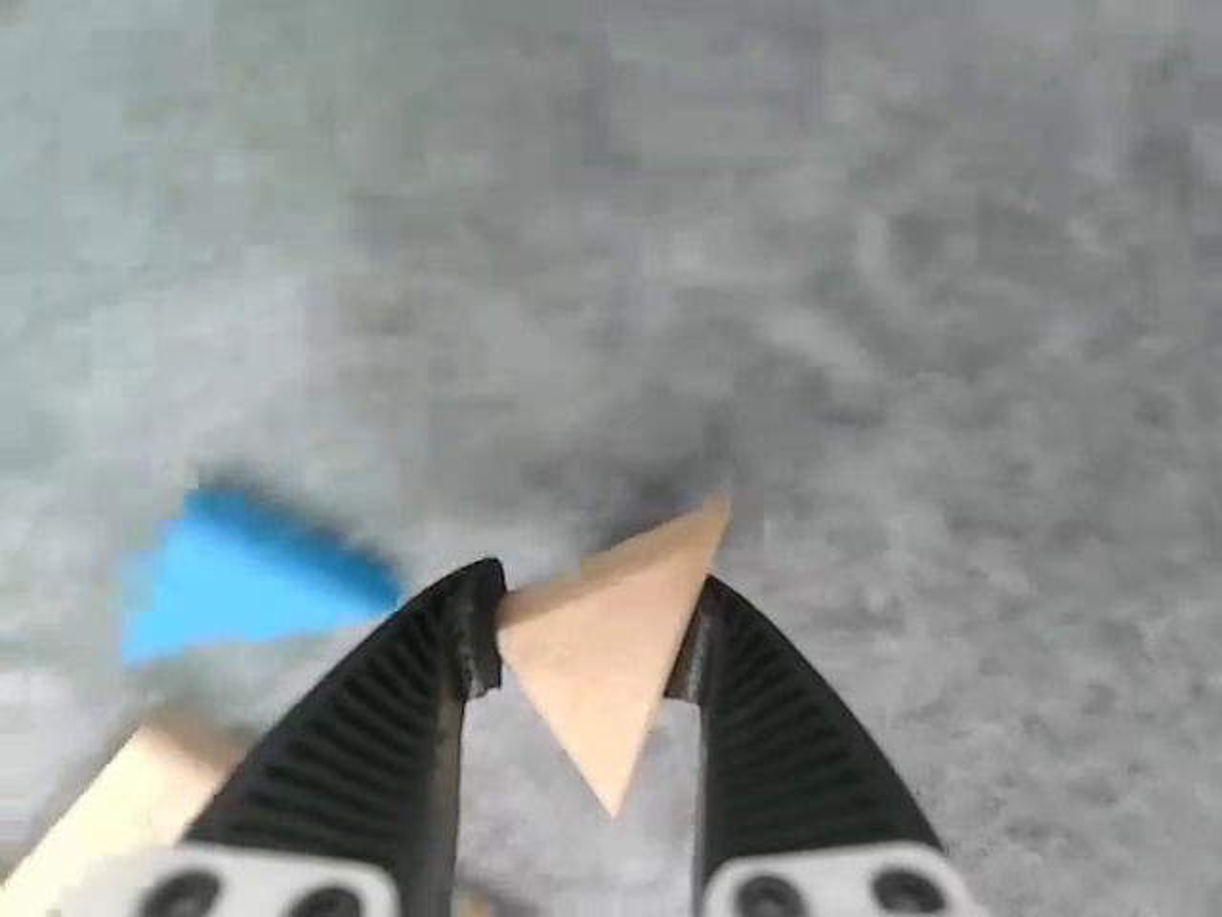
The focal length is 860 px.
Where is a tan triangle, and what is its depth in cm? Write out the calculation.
Position in the image: (592, 639)
Edge pixels: (507, 596), (675, 659)
Span in pixels = sqrt((675 - 507)**2 + (659 - 596)**2) = 179 px
Actual span ~ 2.4 cm
Distance from the camera = focal length * actual span / span in pixels = 860 * 2.4 / 179 = 11.5 cm
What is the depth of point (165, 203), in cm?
12.0
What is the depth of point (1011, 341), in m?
0.119
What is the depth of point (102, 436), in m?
0.135
